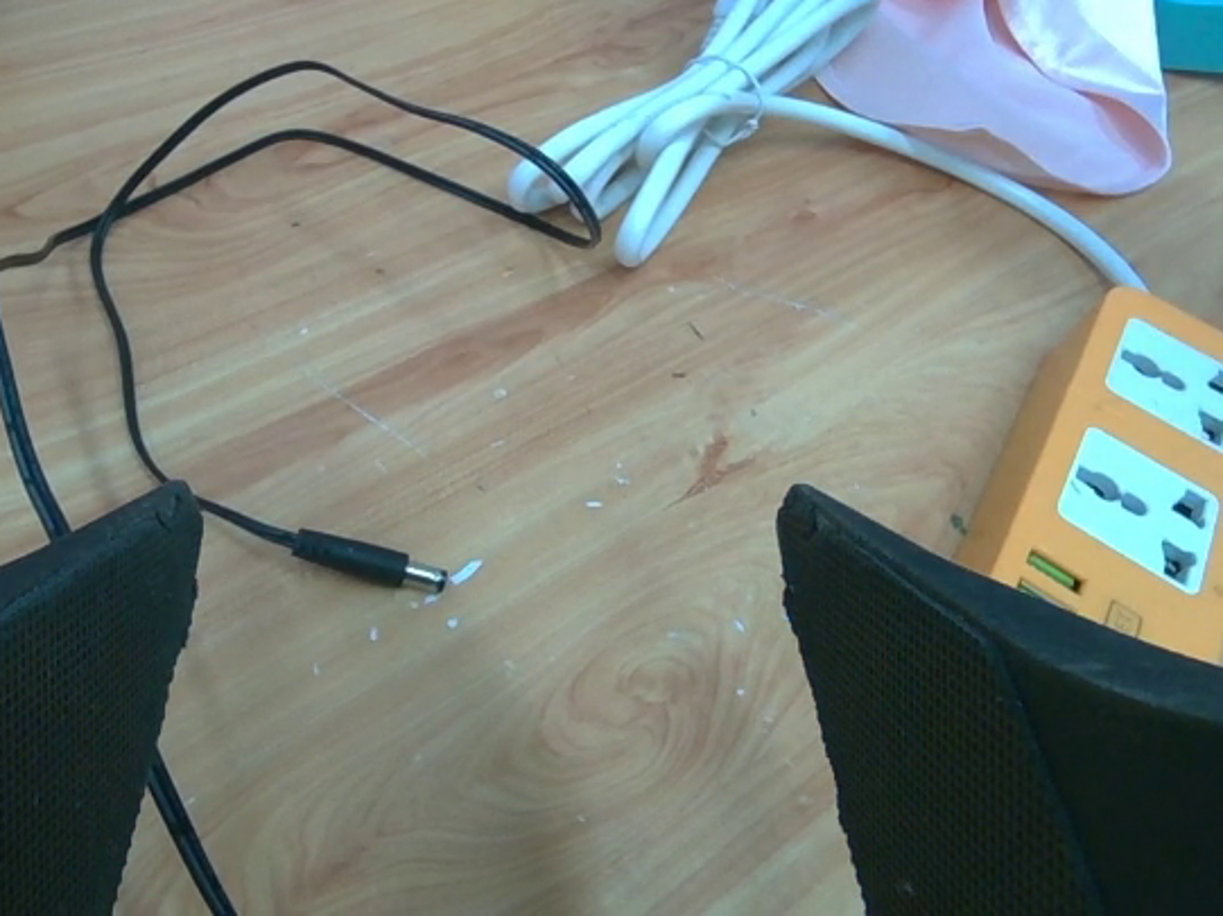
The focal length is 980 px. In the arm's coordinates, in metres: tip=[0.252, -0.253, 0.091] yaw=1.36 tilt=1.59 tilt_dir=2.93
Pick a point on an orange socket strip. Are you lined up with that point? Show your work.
Orange socket strip: at (1115, 507)
Spot straight below the gripper: (440, 711)
Offset right in the picture ≈ 0.154 m
Offset up in the picture ≈ 0.046 m
Picture right, in the arm's axes = (cos(yaw), sin(yaw)) = (cos(1.36), sin(1.36)) = (0.209, 0.978)
Picture up, in the arm's axes = (-sin(yaw), cos(yaw)) = (-0.978, 0.209)
Move = offset right · picture right + offset up · picture up = 0.154 · (0.209, 0.978) + 0.046 · (-0.978, 0.209) = (-0.013, 0.160) m
Goal = tip + move = (0.252, -0.253) + (-0.013, 0.160) = (0.239, -0.093) m
Distance to move = √((-0.013)² + 0.160²) = 0.161 m
Lined up (within 0.02 m)? 0.161 ≥ 0.02, so no
